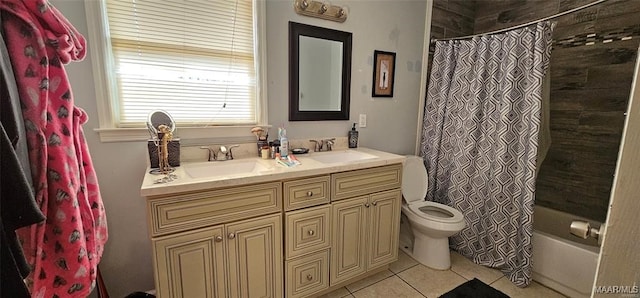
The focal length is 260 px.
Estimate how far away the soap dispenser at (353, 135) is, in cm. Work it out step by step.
Edges: (353, 122), (353, 148)
Real size ~ 21.3 cm
Size in pixels = 148 - 122 = 26 px
Depth = focal length * real size / size in pixels = 260 * 21.3 / 26 = 213.0 cm
